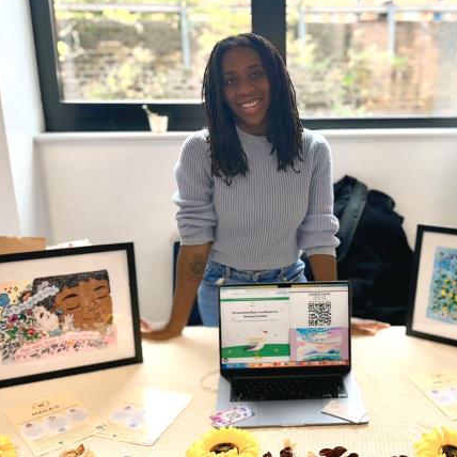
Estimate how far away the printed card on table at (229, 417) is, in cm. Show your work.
Endpoints: (211, 424), (252, 410)
Actual size: about 8.1 cm
Size in the image = sqrt((252 - 211)^2 + (424 - 410)^2) = 43 px
Focal length: about 500 px
Depth = focal length * actual size / size in the image = 500 * 8.1 / 43 = 94.2 cm
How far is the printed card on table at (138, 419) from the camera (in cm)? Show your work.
Endpoints: (97, 435), (191, 397)
Actual size: about 19.2 cm
Size in the image = sqrt((191 - 97)^2 + (435 - 397)^2) = 101 px
Depth = focal length * actual size / size in the image = 500 * 19.2 / 101 = 95.0 cm
